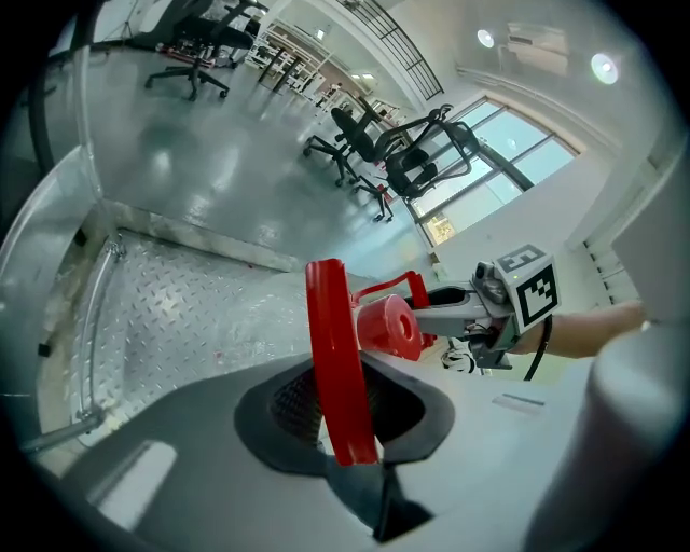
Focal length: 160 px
- Depth-wise, which is further back, the spot at 486,256 or the spot at 326,409?
= spot at 486,256
- Depth reading at the spot at 205,286 (inches)?
= 17.2
- Order the spot at 467,361 and the spot at 330,328 by distance to the camera: which is closest?
= spot at 330,328
- Distance of the spot at 224,337 from camera < 8 inches? Return a boolean.
= False
- what depth is the spot at 274,152 at
In inches, please.
= 33.7
